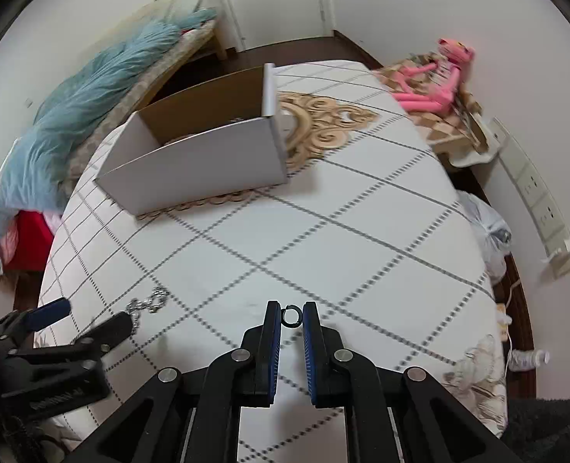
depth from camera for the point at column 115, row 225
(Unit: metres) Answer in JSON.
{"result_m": 0.233}

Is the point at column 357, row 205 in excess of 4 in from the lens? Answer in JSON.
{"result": true}

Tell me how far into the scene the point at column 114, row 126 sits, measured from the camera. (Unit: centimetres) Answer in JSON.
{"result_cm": 54.0}

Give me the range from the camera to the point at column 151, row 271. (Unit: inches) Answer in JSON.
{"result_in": 7.4}

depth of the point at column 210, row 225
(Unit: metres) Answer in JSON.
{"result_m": 0.200}

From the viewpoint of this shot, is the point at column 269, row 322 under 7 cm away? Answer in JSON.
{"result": false}

